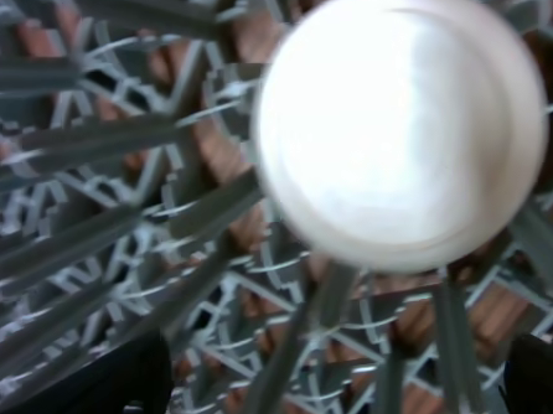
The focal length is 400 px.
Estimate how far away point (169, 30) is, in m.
0.149
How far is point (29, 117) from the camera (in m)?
0.213
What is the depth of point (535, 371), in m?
0.081
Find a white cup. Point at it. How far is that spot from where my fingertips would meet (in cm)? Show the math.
Where the fingertips would meet: at (335, 353), depth ~ 9.5 cm
White cup: at (401, 120), depth ~ 7.2 cm
Ahead = object depth - fingertip depth = 7.2 - 9.5 = -2.3 cm
Right of the fingertips ~ 1.2 cm
Down from the fingertips ~ -5.0 cm
Straight-line distance = sqrt(ahead**2 + right**2 + down**2) = sqrt((-2.3)**2 + 1.2**2 + (-5.0)**2) = 5.6 cm
